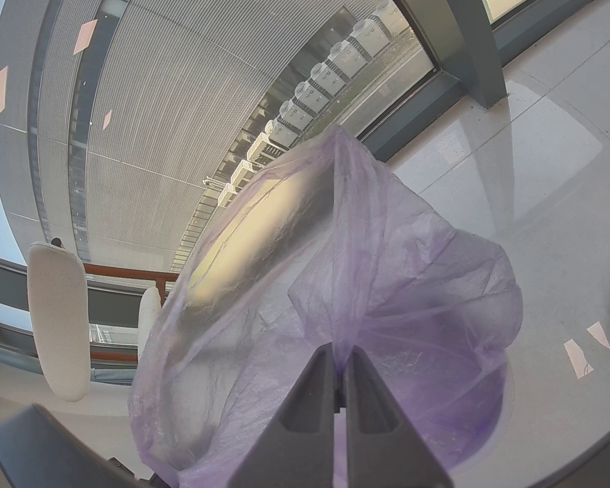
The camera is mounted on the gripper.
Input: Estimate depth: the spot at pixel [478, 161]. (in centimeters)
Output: 33.8 cm
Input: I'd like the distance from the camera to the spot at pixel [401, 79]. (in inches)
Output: 16.0 in
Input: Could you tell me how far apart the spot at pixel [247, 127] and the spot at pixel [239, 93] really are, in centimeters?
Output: 8.5 cm
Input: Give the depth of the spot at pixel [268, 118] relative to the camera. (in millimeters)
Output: 478 mm
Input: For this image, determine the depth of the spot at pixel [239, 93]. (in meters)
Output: 0.416 m
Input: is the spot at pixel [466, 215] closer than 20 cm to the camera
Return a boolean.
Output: false
